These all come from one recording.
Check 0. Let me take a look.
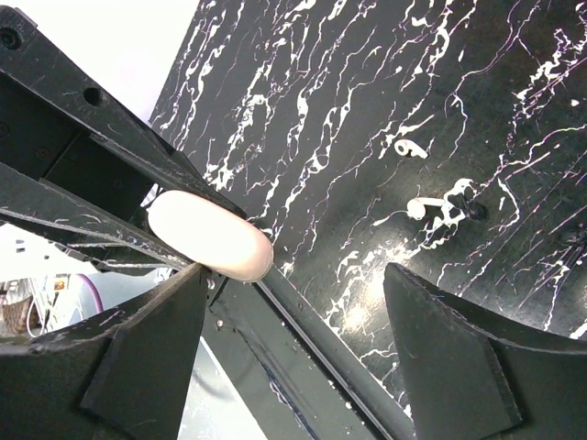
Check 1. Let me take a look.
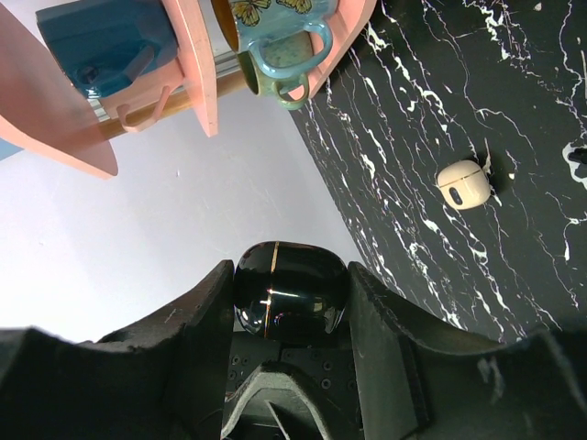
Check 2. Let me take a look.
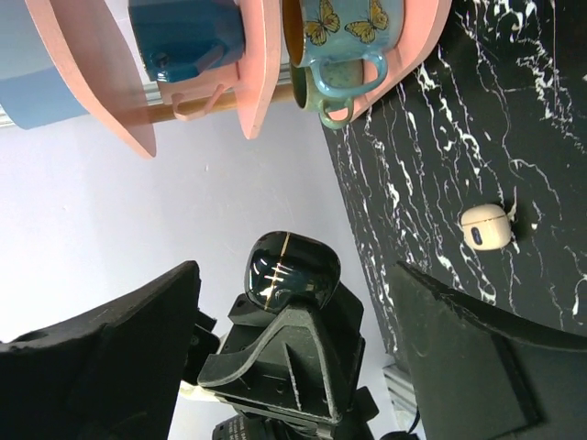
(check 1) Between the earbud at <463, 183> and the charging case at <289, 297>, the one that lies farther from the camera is the earbud.
